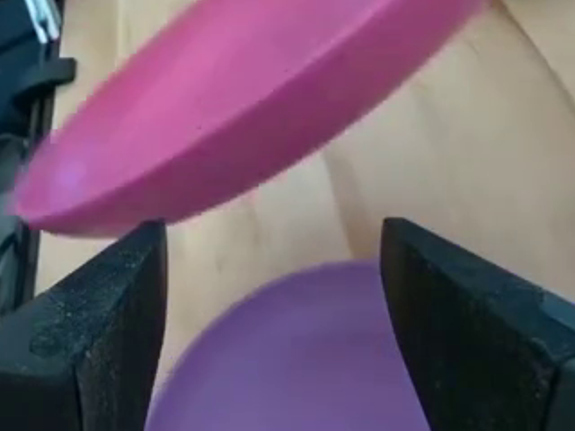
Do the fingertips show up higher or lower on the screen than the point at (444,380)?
The fingertips are higher in the photo.

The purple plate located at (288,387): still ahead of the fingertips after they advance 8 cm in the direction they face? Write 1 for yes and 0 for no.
1

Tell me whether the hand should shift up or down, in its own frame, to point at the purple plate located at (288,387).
Move down.

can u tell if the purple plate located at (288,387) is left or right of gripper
I'm going with right.

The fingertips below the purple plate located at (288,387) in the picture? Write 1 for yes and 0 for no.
0.

